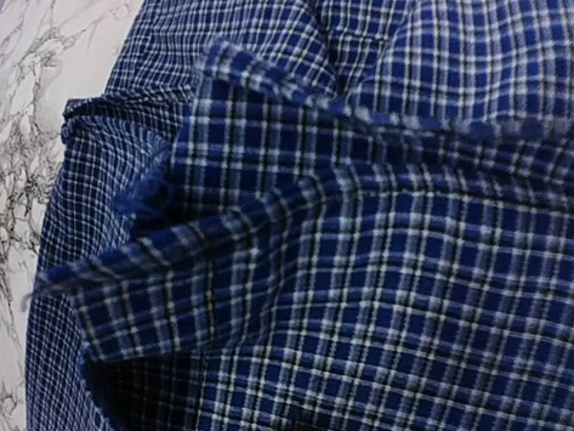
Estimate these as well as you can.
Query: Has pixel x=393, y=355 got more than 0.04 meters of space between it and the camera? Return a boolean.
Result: True
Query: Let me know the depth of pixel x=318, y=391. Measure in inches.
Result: 3.9 inches.
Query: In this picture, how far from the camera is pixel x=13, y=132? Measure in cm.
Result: 30.9 centimeters.
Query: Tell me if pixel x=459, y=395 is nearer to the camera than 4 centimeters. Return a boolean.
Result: False
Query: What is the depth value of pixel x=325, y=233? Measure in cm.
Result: 10.4 centimeters.
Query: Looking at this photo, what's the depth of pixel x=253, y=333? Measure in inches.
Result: 4.2 inches.
